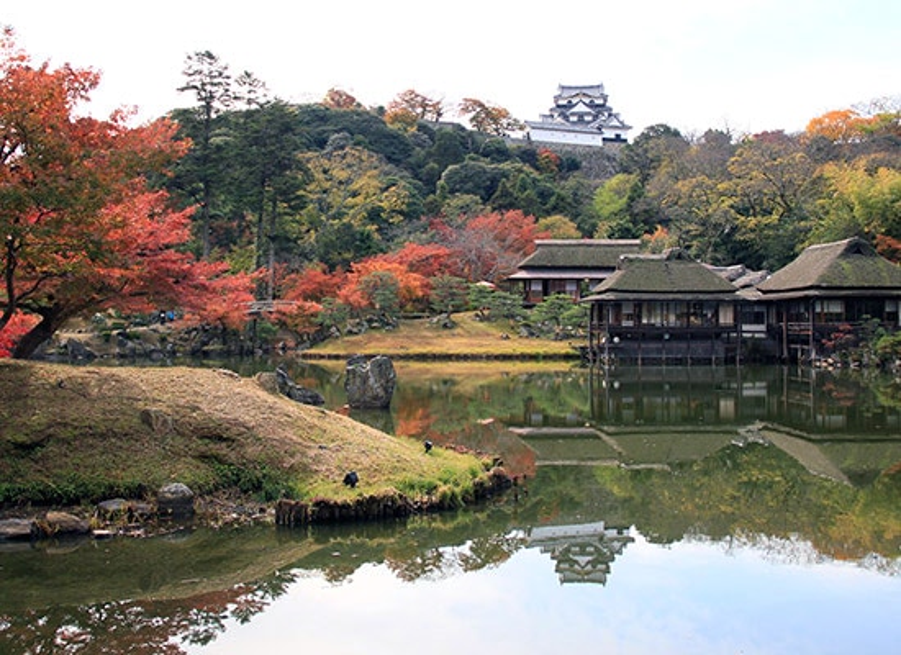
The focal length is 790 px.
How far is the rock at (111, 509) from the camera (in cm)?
901.6
